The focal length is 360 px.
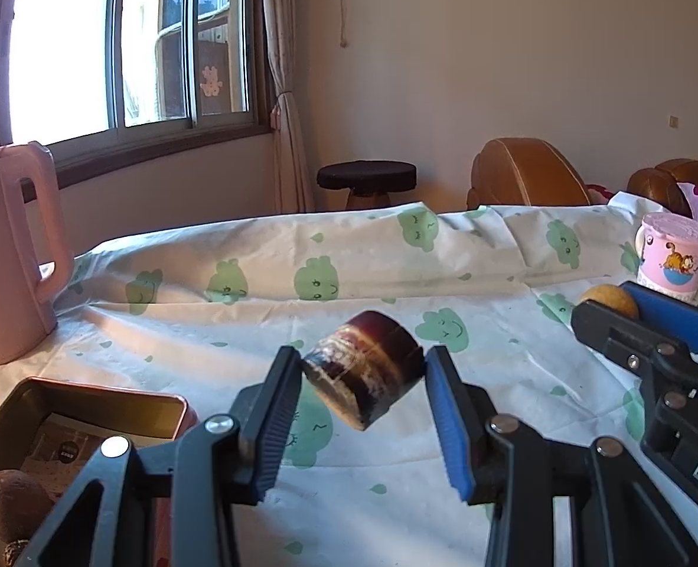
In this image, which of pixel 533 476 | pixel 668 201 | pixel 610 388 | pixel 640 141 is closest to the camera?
pixel 533 476

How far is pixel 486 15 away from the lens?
1.77 meters

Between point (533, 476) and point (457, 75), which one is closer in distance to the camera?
point (533, 476)

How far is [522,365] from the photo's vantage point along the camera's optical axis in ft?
0.80

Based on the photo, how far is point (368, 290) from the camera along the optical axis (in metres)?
0.35

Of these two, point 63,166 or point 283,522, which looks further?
point 63,166

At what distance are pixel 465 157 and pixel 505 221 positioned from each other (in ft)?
6.95

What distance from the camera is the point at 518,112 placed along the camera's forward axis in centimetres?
202.0

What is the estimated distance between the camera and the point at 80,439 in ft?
0.59

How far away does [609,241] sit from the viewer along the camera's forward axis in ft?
1.22

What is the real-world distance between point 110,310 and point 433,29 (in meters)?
2.47

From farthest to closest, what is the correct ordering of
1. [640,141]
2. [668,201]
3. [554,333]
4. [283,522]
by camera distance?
[640,141] > [668,201] > [554,333] > [283,522]

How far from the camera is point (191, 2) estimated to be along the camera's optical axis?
1276mm

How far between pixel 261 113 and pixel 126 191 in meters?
1.21

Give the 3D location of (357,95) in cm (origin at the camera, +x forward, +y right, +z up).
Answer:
(224.8, 5.1, 129.1)

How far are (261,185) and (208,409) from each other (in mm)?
2089

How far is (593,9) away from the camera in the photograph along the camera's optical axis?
1.49m

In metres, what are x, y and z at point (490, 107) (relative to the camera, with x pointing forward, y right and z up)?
(2.060, 0.935, 1.159)

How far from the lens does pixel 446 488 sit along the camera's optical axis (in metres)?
0.17

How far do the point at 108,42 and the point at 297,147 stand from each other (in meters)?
1.41

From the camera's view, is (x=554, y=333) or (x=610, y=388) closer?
(x=610, y=388)

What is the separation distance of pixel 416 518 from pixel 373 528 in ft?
0.07

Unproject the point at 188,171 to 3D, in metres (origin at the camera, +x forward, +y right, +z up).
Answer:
(1.506, -0.754, 0.510)
